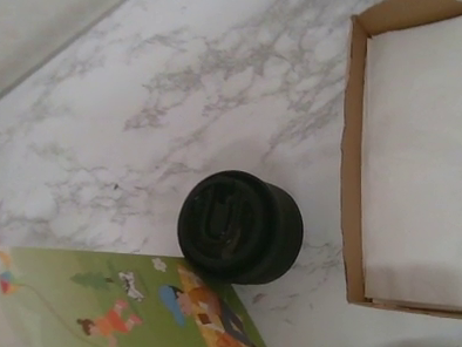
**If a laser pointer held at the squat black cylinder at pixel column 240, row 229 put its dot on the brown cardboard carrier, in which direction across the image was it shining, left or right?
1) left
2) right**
2

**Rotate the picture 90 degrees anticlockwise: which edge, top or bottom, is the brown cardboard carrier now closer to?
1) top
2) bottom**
1

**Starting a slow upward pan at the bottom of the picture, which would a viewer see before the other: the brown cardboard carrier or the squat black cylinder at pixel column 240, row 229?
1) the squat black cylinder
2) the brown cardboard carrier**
1

